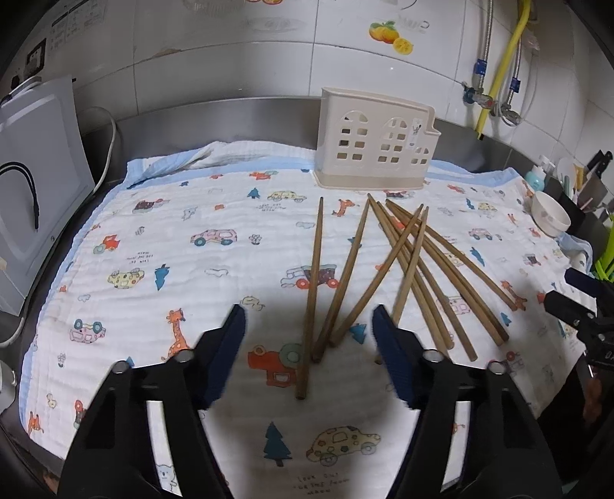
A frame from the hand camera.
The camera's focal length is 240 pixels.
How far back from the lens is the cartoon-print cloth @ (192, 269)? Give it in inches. about 8.3 inches
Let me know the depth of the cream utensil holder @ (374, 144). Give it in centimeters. about 29.7 centimeters
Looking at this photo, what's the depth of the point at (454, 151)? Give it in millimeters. about 471 millimeters
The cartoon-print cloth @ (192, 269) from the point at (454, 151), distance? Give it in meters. about 0.600 meters
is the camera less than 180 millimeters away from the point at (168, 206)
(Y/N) N
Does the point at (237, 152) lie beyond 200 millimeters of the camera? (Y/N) Y
